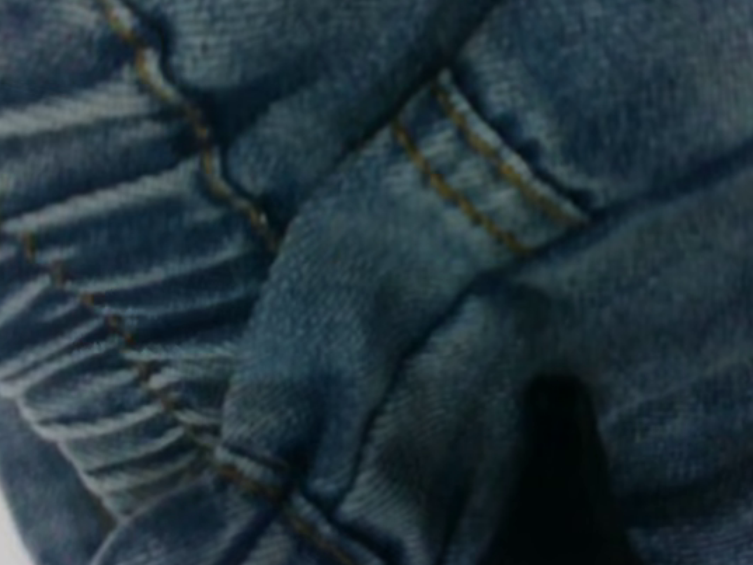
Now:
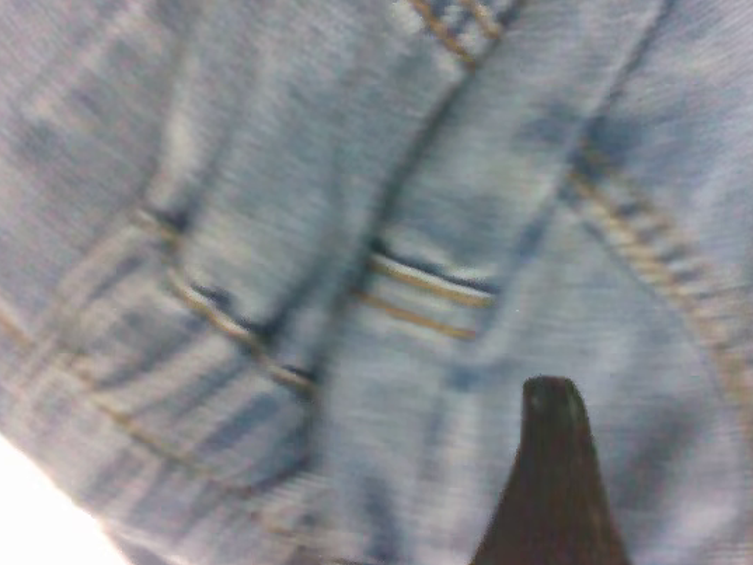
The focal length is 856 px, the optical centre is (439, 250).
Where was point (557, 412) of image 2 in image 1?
on the gripper
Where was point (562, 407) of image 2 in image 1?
on the gripper
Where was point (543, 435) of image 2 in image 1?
on the gripper
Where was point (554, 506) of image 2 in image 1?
on the gripper
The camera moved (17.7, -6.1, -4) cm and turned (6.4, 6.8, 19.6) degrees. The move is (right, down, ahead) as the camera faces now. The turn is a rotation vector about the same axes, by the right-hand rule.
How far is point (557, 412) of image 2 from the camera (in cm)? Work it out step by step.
In image 1: it moves with the camera, so can't triangulate
Depth ≈ 11.2 cm
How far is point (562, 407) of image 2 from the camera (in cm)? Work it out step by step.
In image 1: it moves with the camera, so can't triangulate
Depth ≈ 11.4 cm
